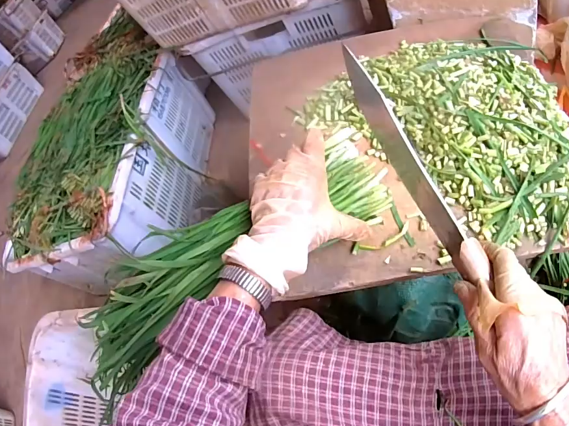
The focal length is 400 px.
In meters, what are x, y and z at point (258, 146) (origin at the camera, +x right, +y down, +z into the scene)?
(-0.038, -0.094, 0.561)

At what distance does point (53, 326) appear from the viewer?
2.191 feet

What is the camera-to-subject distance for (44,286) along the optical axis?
1276 millimetres

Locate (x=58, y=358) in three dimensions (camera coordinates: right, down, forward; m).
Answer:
(-0.478, 0.276, 0.694)

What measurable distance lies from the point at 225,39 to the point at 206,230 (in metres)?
0.65

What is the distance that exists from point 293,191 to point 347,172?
0.06 m

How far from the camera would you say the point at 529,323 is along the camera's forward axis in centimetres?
22.9

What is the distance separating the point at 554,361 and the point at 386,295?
318mm

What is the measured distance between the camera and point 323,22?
863 millimetres

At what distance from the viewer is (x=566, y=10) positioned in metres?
0.89

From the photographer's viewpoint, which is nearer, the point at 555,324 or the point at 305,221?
the point at 555,324

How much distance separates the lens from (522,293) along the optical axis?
0.788ft

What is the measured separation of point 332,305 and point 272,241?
0.52 metres

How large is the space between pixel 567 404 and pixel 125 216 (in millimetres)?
795

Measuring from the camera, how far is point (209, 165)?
1190 mm

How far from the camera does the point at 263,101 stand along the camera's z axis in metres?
0.62

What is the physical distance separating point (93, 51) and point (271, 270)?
1.33m

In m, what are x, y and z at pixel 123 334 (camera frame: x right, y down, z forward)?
(-0.195, 0.138, 0.434)

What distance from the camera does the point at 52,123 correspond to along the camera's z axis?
1022 millimetres
